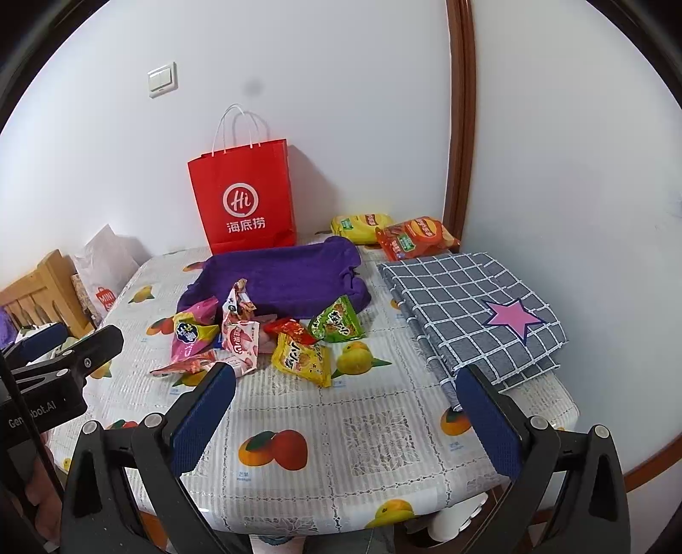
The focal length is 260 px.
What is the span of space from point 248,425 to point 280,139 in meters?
0.62

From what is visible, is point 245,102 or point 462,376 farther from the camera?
point 245,102

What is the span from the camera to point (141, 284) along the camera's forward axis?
21.49 inches

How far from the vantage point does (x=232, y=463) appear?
0.23 m

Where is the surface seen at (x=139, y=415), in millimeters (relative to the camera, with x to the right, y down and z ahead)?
(-303, 185, 261)

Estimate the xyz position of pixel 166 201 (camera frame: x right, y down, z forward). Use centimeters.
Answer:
(-52.1, -25.5, 59.8)

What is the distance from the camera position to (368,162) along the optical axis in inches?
25.63

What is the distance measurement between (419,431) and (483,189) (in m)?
0.63

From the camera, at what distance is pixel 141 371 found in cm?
32.9

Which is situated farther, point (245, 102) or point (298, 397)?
point (245, 102)

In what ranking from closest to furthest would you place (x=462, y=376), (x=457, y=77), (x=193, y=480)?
(x=462, y=376)
(x=193, y=480)
(x=457, y=77)

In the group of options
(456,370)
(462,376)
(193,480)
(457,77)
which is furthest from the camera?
(457,77)

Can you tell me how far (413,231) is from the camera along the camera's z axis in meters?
0.59

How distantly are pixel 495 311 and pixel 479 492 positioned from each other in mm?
293

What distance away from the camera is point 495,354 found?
12.36 inches

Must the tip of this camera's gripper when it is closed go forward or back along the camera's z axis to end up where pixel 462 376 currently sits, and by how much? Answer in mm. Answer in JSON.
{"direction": "back", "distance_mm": 28}

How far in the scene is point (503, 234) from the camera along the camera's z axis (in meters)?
0.57

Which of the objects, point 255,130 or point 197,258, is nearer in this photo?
point 255,130

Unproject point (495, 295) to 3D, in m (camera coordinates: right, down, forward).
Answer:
(0.279, 0.011, 0.436)

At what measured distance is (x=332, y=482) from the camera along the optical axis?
223 millimetres

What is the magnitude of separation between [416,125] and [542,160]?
0.36 meters

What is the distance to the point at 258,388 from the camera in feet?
1.06

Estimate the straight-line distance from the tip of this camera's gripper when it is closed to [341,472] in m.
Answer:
0.19

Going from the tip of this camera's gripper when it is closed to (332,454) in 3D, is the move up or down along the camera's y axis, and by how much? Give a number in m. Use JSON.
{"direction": "down", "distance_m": 0.148}

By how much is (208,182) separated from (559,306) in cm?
80.3

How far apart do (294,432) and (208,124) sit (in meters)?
0.70

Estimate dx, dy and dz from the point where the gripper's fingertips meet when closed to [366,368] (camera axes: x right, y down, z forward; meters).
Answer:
(0.027, 0.073, 0.224)
